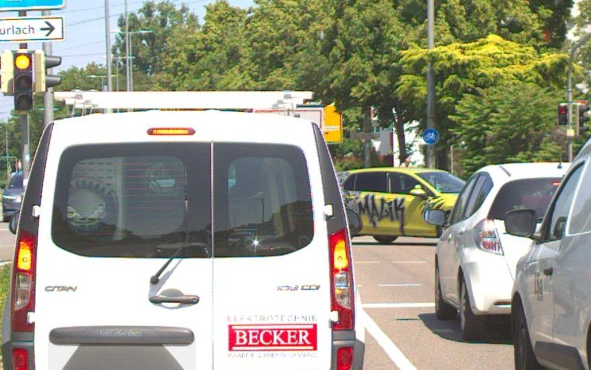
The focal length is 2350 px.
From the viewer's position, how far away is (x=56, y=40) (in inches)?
1295

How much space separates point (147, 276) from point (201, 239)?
12.6 inches

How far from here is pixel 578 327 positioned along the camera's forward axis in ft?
45.9

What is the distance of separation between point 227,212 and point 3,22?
22.3 meters

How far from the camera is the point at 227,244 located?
36.0 feet

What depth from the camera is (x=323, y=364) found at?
11175 mm

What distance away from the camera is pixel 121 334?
36.3 ft

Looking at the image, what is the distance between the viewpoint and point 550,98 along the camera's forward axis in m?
74.9

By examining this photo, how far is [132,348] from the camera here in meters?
11.0

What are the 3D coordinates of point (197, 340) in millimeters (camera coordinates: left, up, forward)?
(463, -730, 11066)

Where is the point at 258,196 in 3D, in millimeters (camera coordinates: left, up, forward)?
(177, -55, 11176)

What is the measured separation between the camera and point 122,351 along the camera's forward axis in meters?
11.0

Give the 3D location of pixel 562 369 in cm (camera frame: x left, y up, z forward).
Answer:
(-172, -118, 1514)

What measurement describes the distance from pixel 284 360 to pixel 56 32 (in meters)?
22.2

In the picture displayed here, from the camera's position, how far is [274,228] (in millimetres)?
11119

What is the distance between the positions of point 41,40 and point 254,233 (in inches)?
869

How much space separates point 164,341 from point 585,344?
3.35m
